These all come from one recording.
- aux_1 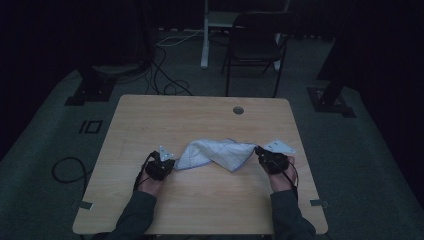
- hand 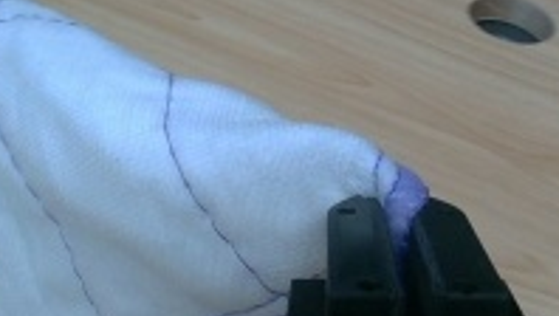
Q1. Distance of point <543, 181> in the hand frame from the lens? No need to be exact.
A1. 26 centimetres

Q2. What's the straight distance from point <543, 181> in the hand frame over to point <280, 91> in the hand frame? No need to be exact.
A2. 13 centimetres

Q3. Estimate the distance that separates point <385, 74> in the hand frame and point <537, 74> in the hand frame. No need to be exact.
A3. 8 centimetres

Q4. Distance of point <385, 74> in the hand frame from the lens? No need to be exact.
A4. 31 centimetres

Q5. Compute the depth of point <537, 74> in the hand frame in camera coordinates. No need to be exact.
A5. 31 centimetres

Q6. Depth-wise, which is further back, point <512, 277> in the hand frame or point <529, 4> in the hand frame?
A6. point <529, 4> in the hand frame

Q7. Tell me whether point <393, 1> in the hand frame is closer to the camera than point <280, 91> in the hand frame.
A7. no

